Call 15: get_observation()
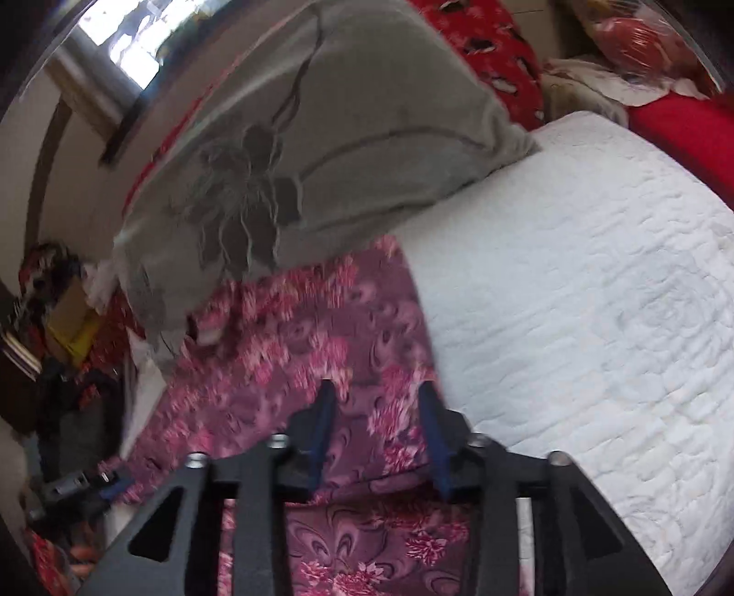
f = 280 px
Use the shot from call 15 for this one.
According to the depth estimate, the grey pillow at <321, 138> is 215 mm from the camera.
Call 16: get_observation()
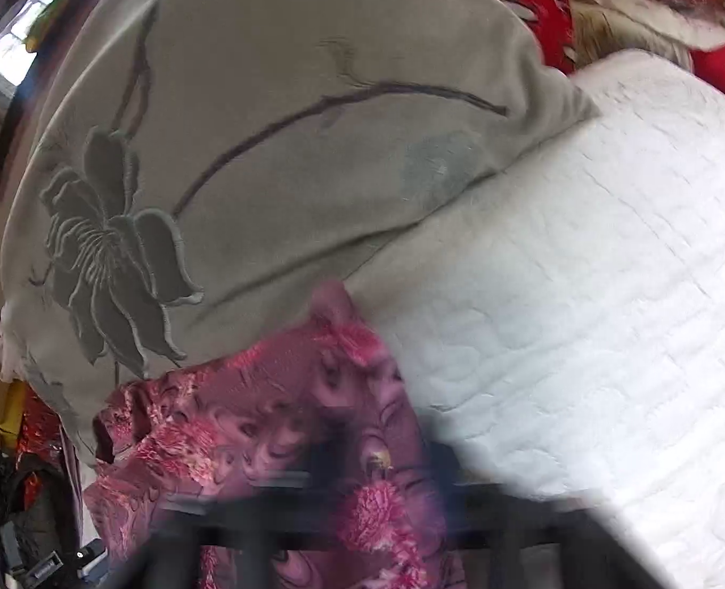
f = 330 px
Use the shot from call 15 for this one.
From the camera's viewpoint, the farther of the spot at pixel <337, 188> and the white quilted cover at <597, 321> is the spot at pixel <337, 188>.
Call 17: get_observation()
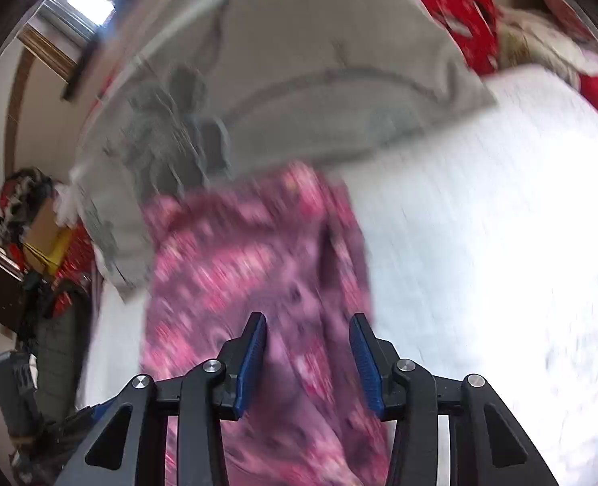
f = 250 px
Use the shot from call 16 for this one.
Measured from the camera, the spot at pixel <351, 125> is 128 mm away.
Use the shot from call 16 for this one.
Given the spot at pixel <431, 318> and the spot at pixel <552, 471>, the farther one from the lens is the spot at pixel <431, 318>.
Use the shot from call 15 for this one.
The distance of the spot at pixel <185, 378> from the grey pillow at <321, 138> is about 323 mm.
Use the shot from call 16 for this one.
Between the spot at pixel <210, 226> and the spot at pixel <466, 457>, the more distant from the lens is the spot at pixel <210, 226>.
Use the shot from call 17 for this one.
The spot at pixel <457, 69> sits 147 mm from the camera.
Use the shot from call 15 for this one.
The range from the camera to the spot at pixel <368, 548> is 117 mm.
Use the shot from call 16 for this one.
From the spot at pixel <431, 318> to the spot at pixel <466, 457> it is 62 mm.
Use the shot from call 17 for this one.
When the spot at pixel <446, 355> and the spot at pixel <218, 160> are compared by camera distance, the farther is the spot at pixel <218, 160>.
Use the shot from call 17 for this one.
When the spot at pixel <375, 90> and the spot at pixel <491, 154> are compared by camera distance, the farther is the spot at pixel <375, 90>.
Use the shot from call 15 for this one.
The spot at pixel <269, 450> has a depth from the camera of 71 mm.
